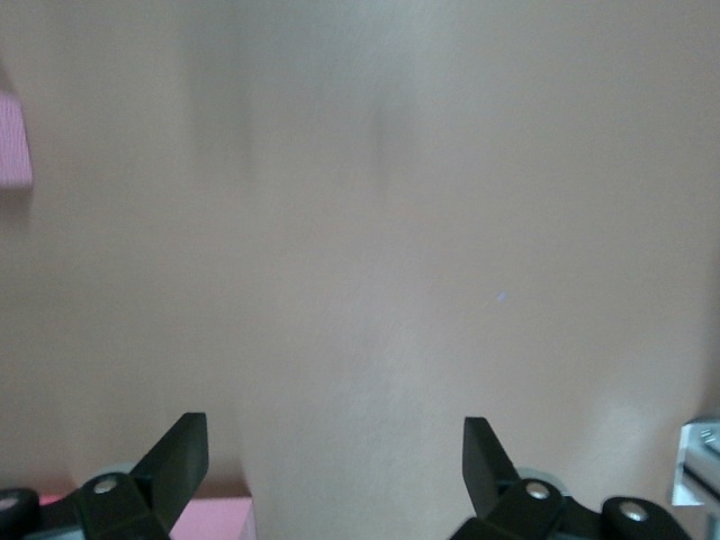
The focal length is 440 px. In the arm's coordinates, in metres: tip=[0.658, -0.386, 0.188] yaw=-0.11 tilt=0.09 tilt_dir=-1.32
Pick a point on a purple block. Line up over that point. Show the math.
Purple block: at (16, 173)
Where the gripper would land: (343, 311)
Error right in the picture ≈ -0.237 m
Error up in the picture ≈ 0.114 m
Picture right, in the arm's axes = (cos(yaw), sin(yaw)) = (cos(-0.11), sin(-0.11)) = (0.994, -0.110)
Picture up, in the arm's axes = (-sin(yaw), cos(yaw)) = (0.110, 0.994)
Move = error right · picture right + error up · picture up = -0.237 · (0.994, -0.110) + 0.114 · (0.110, 0.994) = (-0.223, 0.139) m
Goal = tip + move = (0.658, -0.386) + (-0.223, 0.139) = (0.435, -0.247) m
Distance to move = √((-0.223)² + 0.139²) = 0.263 m
Lined up to begin with (within 0.02 m)? 0.263 ≥ 0.02, so no
